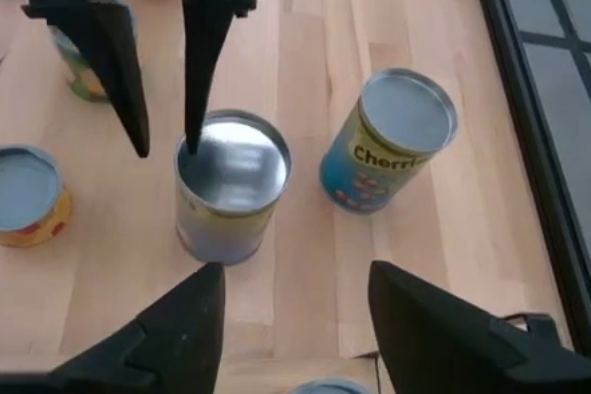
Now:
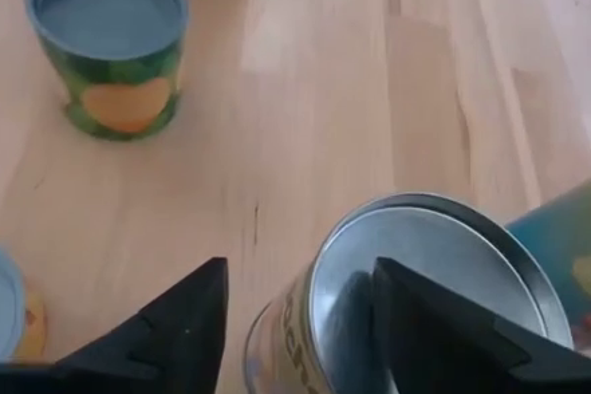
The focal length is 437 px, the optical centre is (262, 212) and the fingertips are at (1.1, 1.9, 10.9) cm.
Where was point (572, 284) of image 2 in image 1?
[348, 155]
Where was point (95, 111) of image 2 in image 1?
[89, 85]
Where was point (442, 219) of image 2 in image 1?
[248, 125]
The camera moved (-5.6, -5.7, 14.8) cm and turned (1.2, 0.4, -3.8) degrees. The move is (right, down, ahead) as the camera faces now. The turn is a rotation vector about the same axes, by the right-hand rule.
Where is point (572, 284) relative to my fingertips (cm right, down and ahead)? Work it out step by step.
Same point in image 1: (348, 155)
Lens distortion: small
With the camera's turn undone = (348, 155) rotated by (-1.2, -0.4, 3.8) degrees = (348, 170)
Parallax in x = 348 - 572 = -224 px
Pixels from centre = 348 - 262 = 86 px
Depth = (focal length × move right - pixels from centre × move ahead) / parallax = (437 × (-5.6) - 86 × 14.8) / (-224) = (-2447.2 - 1272.8) / (-224) = -3720 / (-224) = 16.6 cm
Right of the camera ≈ 12.0 cm
Down from the camera ≈ 2.8 cm
Offset = (right, down, depth) - fingertips = (12.0, 2.8, 16.6) - (1.1, 1.9, 10.9) = (10.9, 0.9, 5.7) cm
Between the fingers? no
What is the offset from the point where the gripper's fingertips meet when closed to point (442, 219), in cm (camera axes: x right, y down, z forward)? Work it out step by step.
Same point in image 1: (248, 125)
Lens distortion: small
With the camera's turn undone = (248, 125) rotated by (-1.2, -0.4, 3.8) degrees = (250, 134)
Parallax in x = 250 - 442 = -192 px
Pixels from centre = 250 - 262 = -12 px
Depth = (focal length × move right - pixels from centre × move ahead) / parallax = (437 × (-5.6) - (-12) × 14.8) / (-192) = (-2447.2 - (-177.6)) / (-192) = -2269.6 / (-192) = 11.8 cm
Right of the camera = (x - centre x) × depth / focal length = (442 - 262) × 11.8 / 437 = 4.9 cm
Down from the camera = (y - centre y) × depth / focal length = (219 - 212) × 11.8 / 437 = 0.2 cm
Offset = (right, down, depth) - fingertips = (4.9, 0.2, 11.8) - (1.1, 1.9, 10.9) = (3.8, -1.7, 0.9) cm
Between the fingers? maybe
